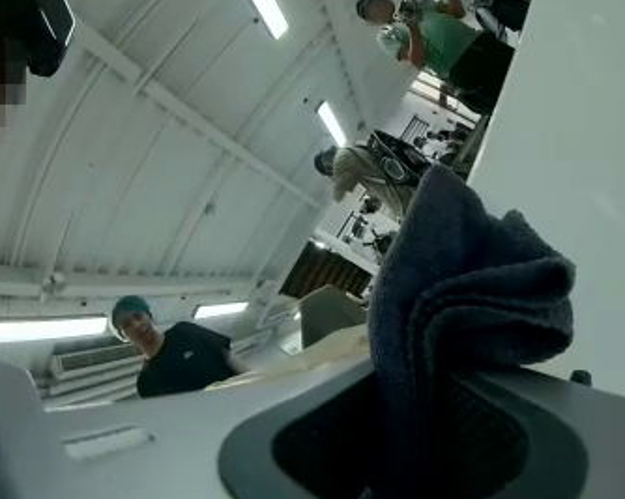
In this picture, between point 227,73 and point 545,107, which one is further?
point 227,73

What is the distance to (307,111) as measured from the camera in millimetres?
3714

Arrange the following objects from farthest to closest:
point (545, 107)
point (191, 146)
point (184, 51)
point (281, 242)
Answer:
point (281, 242), point (191, 146), point (184, 51), point (545, 107)

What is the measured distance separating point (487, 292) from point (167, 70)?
2.711 m

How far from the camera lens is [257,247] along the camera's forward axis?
188.36 inches

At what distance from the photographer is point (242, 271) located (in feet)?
15.864

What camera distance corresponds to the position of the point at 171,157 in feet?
8.629

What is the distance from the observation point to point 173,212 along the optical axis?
9.996 ft

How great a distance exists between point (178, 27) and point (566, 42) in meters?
2.612

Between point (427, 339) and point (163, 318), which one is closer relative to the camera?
point (427, 339)

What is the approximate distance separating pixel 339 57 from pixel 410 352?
424.7cm

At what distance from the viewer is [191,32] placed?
6.383 ft

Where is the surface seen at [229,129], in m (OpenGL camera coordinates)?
(-0.931, 1.223, -2.960)

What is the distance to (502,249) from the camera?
86 mm

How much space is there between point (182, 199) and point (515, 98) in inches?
130.00

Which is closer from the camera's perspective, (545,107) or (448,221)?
(448,221)

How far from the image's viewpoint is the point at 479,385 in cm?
6.6

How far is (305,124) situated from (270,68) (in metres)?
1.182

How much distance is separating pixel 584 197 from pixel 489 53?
1.614 m

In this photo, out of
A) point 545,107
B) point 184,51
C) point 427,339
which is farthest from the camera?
point 184,51

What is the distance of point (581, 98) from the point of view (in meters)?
0.105

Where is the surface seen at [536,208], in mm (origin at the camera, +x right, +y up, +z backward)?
(113, 19, -113)

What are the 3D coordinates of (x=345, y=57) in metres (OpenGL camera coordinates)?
(0.295, 2.660, -3.448)
